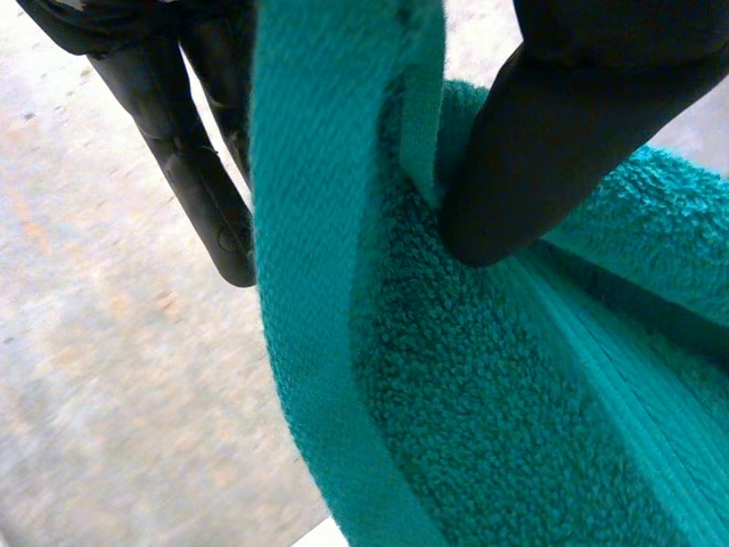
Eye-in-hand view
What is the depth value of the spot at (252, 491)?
0.66 m
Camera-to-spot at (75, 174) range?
0.65 m
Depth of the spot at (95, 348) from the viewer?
0.63 m
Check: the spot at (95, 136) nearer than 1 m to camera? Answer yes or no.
yes
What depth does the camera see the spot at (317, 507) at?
0.68 m
